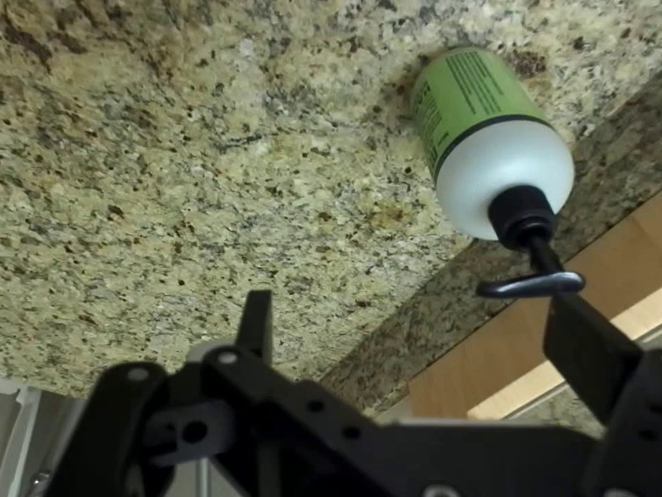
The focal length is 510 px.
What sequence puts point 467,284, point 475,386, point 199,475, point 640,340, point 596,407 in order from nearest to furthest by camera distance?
point 596,407, point 640,340, point 475,386, point 467,284, point 199,475

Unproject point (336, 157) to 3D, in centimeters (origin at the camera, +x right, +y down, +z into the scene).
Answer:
(0.4, -6.8, 37.9)

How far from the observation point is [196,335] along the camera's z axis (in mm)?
519

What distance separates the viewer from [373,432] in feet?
0.280

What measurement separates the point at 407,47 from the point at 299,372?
0.372 m

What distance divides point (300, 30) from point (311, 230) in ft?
0.537

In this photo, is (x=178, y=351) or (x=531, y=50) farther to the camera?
(x=178, y=351)

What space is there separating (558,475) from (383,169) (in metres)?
0.318

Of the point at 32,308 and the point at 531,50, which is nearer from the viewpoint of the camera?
the point at 531,50

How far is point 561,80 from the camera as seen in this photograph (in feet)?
1.124

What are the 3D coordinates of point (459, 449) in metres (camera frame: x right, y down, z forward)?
(0.023, 0.036, 0.090)

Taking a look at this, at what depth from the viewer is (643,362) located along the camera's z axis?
11.7cm

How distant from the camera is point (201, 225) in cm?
41.9

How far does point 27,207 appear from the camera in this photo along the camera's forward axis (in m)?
0.401

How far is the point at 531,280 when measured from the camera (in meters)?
0.211

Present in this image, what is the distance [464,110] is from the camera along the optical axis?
0.265 m

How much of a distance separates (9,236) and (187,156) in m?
0.181

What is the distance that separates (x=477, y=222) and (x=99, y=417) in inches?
8.14

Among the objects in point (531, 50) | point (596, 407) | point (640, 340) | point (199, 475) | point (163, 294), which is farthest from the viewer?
point (199, 475)

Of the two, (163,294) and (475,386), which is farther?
(163,294)

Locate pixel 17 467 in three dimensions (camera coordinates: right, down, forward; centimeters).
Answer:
(-63.3, 44.3, 100.4)

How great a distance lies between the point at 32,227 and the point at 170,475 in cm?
37.7

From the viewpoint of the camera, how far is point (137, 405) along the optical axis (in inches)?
3.79
